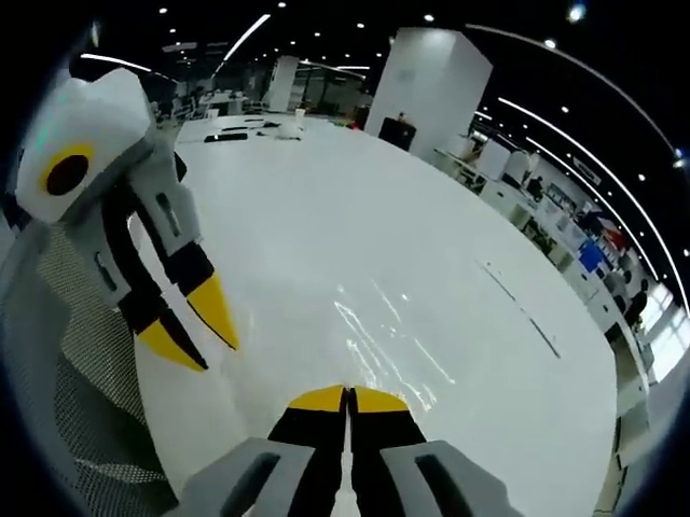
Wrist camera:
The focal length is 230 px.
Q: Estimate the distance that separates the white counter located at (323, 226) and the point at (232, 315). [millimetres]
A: 206 millimetres or so.
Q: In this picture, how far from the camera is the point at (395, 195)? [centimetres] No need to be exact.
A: That's 54 centimetres.
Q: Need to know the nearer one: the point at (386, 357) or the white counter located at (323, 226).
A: The point at (386, 357) sits closer.
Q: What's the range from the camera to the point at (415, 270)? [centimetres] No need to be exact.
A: I'd say 34 centimetres.
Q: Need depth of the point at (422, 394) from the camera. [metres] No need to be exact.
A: That's 0.20 metres.
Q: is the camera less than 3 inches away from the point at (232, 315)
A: no
